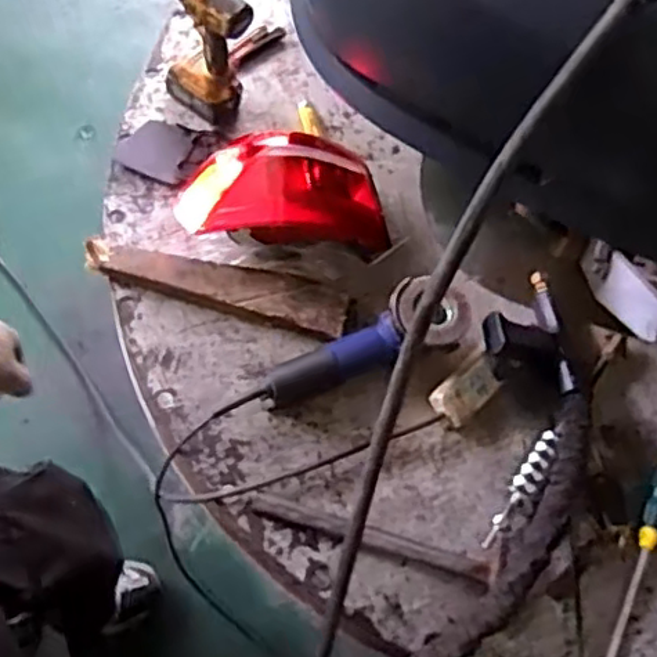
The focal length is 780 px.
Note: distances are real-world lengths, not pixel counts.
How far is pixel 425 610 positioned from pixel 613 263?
0.798 m

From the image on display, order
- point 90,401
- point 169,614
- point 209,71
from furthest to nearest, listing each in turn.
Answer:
1. point 90,401
2. point 169,614
3. point 209,71

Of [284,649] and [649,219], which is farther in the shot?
[284,649]

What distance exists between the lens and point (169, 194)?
116.3cm

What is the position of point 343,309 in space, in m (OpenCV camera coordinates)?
(0.019, -0.031, 1.090)

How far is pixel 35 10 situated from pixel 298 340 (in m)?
1.416

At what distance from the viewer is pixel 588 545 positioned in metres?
1.056

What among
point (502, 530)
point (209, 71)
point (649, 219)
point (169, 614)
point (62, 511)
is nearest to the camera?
point (62, 511)

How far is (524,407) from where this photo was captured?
1099 millimetres

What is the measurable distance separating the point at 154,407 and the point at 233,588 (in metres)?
0.528

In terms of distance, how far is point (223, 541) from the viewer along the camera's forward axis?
57.40 inches

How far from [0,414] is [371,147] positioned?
2.963 ft

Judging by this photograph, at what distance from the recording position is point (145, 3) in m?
2.023

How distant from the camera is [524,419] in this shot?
1095 millimetres

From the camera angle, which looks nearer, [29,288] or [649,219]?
[649,219]

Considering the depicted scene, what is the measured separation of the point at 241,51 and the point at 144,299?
0.505 metres

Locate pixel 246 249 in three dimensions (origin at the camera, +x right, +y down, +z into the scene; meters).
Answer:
(-0.120, -0.118, 1.128)

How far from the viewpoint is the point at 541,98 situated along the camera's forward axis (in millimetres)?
627

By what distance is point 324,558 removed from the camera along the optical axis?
3.257ft

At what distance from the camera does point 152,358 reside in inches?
41.85

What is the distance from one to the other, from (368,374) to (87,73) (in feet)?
4.190

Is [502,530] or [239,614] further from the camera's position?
[239,614]

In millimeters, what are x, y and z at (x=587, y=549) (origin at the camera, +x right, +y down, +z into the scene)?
(321, 268, 1057)
